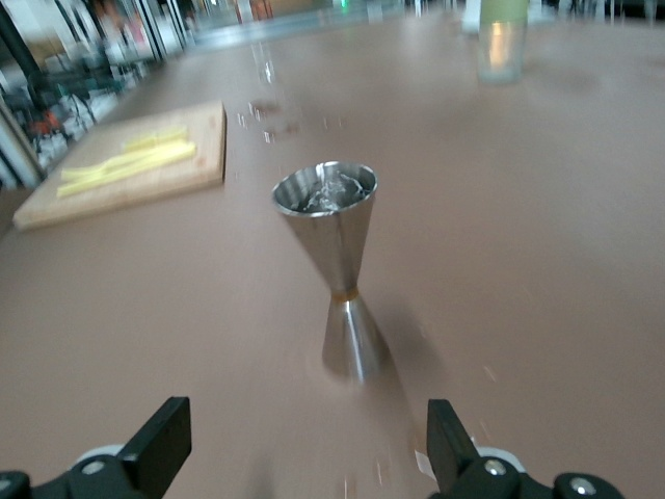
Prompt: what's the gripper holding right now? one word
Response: Nothing

Prompt: How far is the jigger at (335, 259) away from the spot at pixel (129, 216)? Roughly is fine. Reply in plain English.
Response: Roughly 0.36 metres in a straight line.

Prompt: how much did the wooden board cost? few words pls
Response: Can't tell from a photo.

Prompt: How far does the camera sit from the jigger at (335, 259)? Roughly is fine. Reply in plain English.
Response: About 0.19 metres.

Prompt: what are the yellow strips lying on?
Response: The yellow strips are on a light wooden board.

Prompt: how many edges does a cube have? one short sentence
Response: A cube has 12 edges.

